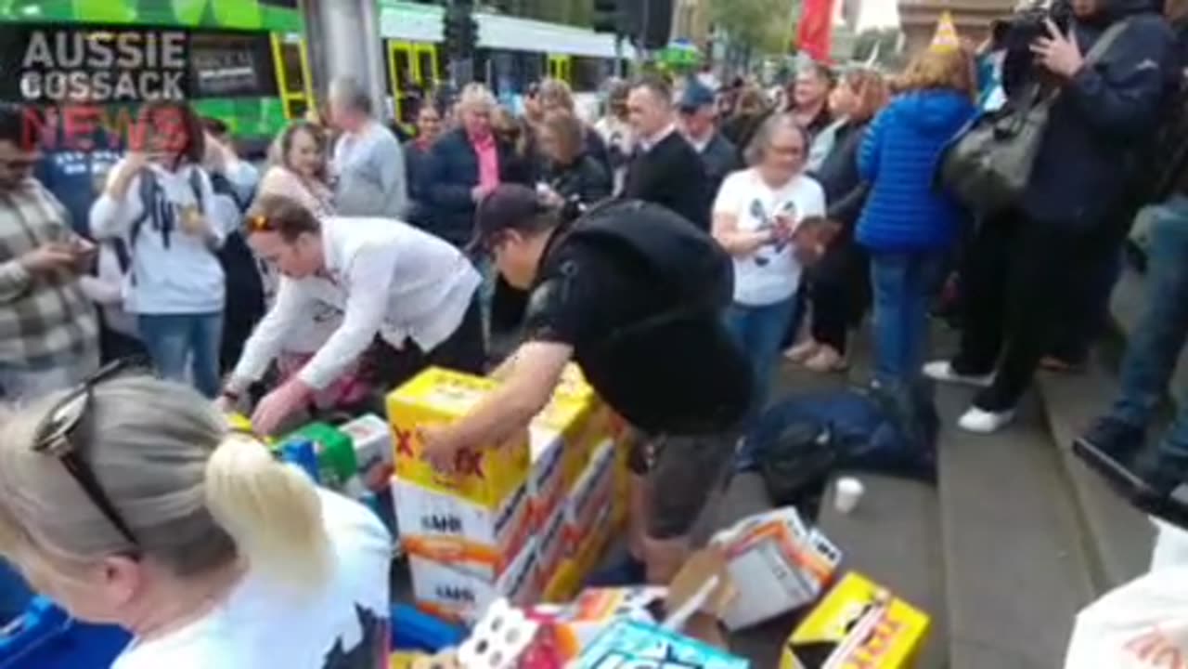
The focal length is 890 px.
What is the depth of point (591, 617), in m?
2.213
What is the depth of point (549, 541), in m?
2.861
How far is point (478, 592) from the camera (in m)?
2.635
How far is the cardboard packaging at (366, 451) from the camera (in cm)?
300.8
